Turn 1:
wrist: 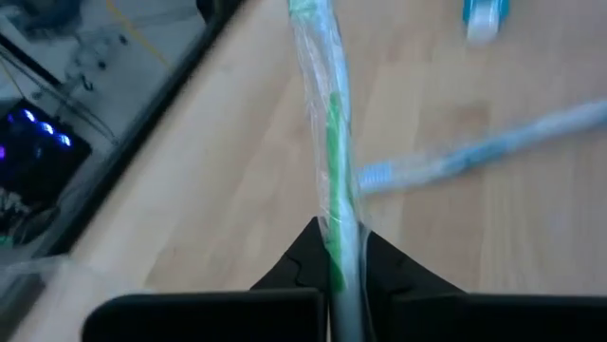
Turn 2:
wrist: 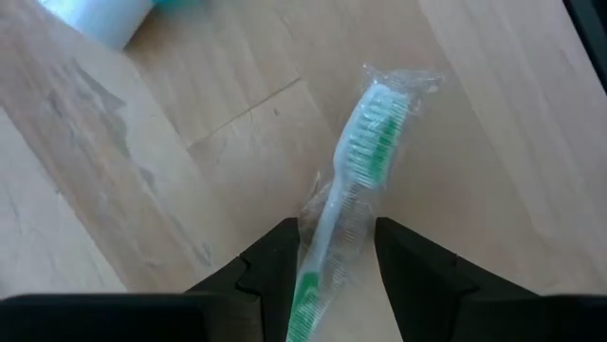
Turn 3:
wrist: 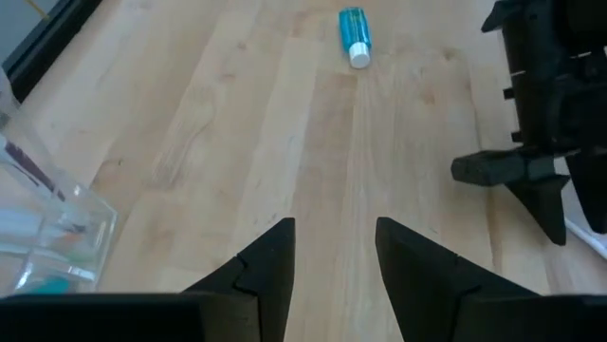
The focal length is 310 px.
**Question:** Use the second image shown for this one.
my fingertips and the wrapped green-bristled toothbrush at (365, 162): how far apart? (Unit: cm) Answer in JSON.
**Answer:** {"result_cm": 2.6}

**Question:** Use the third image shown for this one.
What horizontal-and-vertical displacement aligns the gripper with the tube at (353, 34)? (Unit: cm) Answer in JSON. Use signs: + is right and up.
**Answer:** {"right_cm": 4.7, "up_cm": 8.7}

